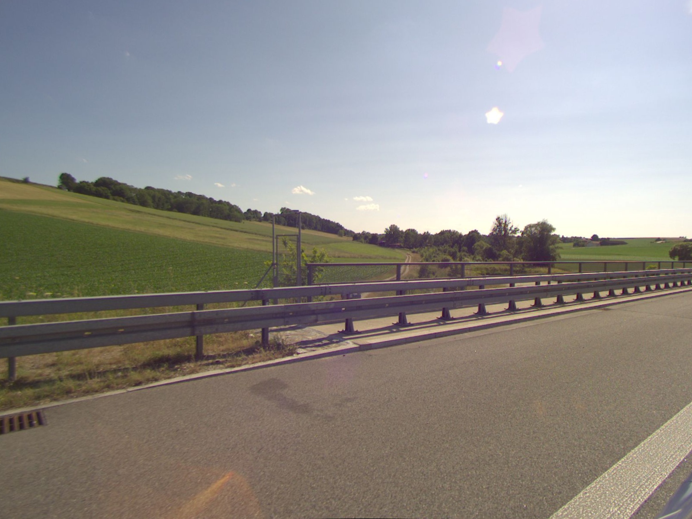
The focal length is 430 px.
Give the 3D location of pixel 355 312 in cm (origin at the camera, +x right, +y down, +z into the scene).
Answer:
(17, 86, 722)

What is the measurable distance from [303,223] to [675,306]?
11488mm

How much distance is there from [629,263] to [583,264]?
456 centimetres

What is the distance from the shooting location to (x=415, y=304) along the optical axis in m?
8.19

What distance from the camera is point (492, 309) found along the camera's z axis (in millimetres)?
10570

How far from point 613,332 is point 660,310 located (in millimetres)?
4956

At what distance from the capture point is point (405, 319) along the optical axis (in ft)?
27.3

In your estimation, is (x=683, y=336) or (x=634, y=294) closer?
(x=683, y=336)

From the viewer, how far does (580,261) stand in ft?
50.4

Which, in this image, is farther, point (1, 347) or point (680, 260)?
point (680, 260)

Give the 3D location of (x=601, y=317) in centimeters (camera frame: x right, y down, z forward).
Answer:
(625, 136, 1022)

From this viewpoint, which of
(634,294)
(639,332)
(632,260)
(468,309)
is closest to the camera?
(639,332)

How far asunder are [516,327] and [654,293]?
10533mm

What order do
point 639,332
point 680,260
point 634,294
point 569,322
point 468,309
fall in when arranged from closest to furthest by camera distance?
1. point 639,332
2. point 569,322
3. point 468,309
4. point 634,294
5. point 680,260

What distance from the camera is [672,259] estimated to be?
22352mm

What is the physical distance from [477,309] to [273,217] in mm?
5437

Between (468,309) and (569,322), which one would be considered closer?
(569,322)

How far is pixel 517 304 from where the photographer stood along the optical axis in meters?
11.6

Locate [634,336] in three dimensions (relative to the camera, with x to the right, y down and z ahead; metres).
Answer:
(5.36, 1.37, 7.74)

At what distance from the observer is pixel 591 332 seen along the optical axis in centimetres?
818

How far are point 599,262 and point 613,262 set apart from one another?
1362 mm

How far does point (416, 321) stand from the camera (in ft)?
28.6

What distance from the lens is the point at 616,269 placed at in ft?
57.1
